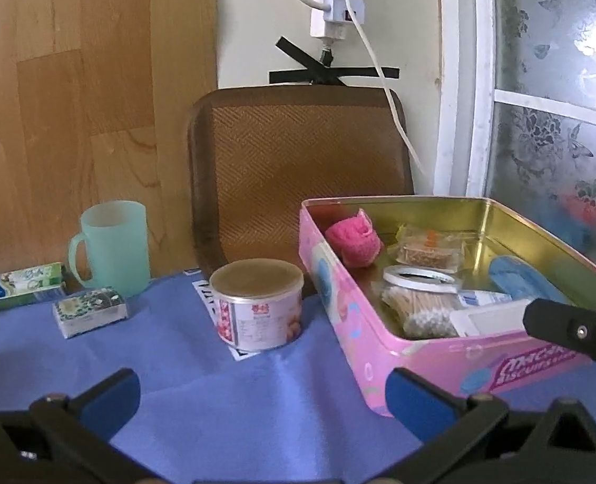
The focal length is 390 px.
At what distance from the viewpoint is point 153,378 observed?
29.9cm

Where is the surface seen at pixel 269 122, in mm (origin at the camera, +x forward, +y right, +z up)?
(524, -38, 165)

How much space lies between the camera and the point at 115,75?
43.3 centimetres

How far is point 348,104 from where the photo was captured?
566 millimetres

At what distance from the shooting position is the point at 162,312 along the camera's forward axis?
0.40 meters

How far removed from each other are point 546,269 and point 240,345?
1.295 feet

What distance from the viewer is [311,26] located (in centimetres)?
50.8

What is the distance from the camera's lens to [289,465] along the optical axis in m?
0.22

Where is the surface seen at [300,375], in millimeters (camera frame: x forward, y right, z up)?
(302, 3, -107)

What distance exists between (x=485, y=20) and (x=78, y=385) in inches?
31.36

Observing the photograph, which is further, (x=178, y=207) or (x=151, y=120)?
(x=178, y=207)

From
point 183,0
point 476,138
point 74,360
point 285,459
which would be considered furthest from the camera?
point 476,138

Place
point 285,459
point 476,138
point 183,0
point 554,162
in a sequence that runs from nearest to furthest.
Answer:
point 285,459 → point 183,0 → point 554,162 → point 476,138

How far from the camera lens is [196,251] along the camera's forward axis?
53.3 centimetres

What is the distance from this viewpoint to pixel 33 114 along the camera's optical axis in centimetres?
40.1

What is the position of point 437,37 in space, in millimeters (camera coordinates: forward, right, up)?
(624, 261, 381)

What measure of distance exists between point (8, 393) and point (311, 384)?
0.887ft

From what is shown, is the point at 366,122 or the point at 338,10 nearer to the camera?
the point at 338,10

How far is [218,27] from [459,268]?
1.461 feet

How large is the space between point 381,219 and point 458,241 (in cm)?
11.0

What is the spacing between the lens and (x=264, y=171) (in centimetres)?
53.8

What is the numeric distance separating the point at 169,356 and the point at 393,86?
1.804 feet

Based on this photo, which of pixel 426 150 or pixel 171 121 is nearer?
pixel 171 121
